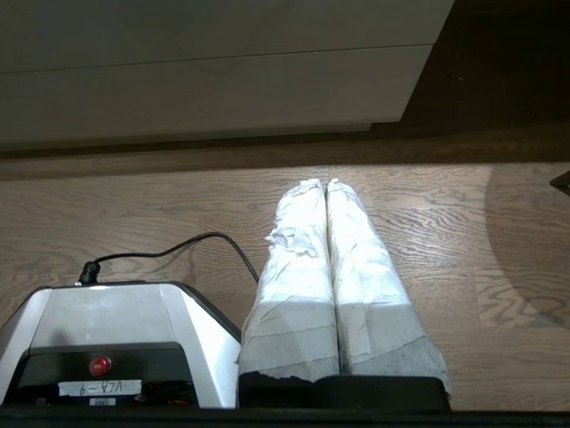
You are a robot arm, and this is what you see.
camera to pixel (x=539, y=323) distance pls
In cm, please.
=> 78 centimetres
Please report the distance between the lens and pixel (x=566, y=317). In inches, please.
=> 31 inches
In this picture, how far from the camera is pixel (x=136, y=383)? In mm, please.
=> 579 millimetres
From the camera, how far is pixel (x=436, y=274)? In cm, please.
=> 82 centimetres
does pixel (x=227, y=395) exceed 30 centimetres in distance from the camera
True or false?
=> true
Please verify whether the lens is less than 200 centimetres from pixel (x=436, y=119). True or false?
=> true
